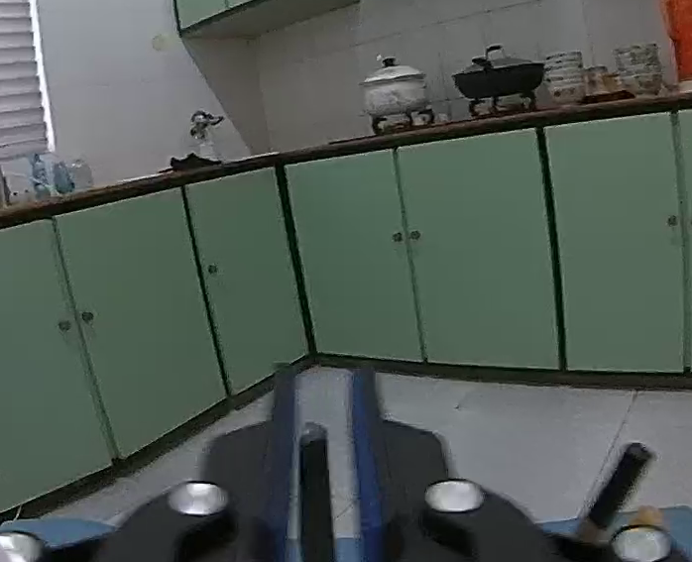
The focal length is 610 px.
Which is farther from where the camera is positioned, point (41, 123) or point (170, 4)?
point (170, 4)

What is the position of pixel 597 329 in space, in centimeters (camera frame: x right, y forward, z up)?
(69.3, 158.6, -14.4)

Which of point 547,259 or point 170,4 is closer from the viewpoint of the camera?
point 547,259

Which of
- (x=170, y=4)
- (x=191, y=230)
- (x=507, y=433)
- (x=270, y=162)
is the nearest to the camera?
(x=507, y=433)

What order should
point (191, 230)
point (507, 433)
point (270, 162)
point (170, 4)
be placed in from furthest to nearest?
point (170, 4) > point (270, 162) > point (191, 230) > point (507, 433)

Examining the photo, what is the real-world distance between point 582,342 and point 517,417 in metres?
0.28

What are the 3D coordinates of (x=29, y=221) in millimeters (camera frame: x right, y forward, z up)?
(-784, 1363, 135)

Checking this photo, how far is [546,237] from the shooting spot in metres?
1.60

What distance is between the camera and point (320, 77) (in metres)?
2.54

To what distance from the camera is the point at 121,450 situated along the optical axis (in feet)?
5.15

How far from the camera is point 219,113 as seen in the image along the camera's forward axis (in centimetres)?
256.7

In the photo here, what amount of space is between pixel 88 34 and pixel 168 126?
1.656 ft

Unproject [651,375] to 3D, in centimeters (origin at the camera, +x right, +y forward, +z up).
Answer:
(84.4, 152.7, -27.4)

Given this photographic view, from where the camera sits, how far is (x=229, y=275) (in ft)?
6.31

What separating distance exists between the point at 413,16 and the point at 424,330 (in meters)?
1.21

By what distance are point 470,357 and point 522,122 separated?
73.8cm

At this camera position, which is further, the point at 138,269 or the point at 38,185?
the point at 38,185

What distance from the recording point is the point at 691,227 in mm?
1352

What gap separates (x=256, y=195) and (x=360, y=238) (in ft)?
1.25

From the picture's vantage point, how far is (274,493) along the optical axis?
0.08m

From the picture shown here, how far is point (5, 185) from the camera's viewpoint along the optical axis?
5.504 ft

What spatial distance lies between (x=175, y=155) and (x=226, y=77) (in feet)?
1.57

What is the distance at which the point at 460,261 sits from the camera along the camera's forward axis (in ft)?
5.88
